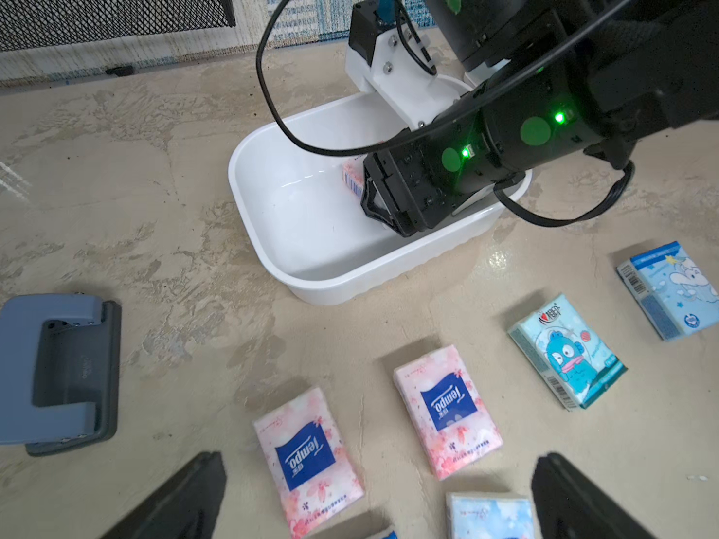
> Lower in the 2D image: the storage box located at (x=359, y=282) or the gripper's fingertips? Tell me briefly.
The gripper's fingertips are lower in the 2D image.
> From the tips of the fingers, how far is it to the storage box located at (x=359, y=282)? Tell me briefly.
16 cm.
